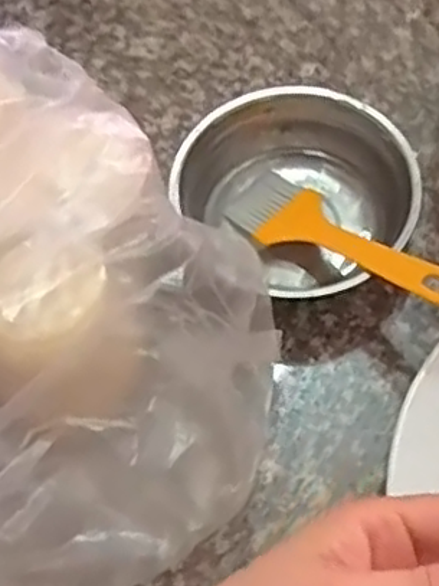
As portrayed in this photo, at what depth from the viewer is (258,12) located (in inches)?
20.70

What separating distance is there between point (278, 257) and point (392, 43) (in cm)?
16.0

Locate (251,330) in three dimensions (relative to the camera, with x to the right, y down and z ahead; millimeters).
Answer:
(15, 18, 380)

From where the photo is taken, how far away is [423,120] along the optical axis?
47.3 centimetres

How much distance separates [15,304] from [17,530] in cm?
9.1

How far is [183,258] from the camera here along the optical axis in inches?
13.66

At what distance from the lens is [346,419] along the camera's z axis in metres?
0.389

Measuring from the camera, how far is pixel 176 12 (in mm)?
529

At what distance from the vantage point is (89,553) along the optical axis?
13.29 inches

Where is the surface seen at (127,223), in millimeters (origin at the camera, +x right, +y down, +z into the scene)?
(-38, -28, 356)

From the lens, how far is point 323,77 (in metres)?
0.495

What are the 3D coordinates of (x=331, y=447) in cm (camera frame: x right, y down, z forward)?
(5.3, 7.4, 38.4)

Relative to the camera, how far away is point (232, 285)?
371 mm

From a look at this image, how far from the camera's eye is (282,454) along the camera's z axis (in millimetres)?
384
